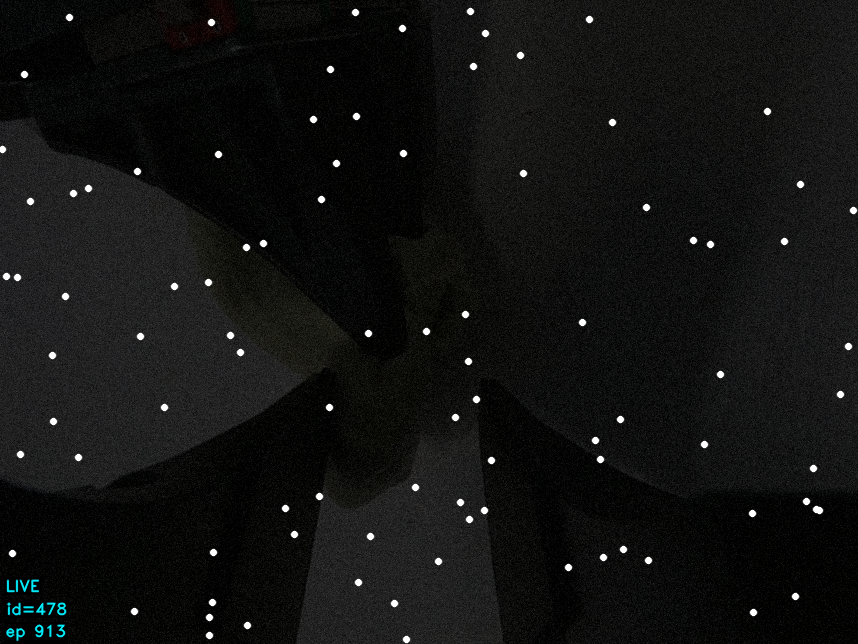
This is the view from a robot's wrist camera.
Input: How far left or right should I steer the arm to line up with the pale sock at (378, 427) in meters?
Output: 0.007 m left.
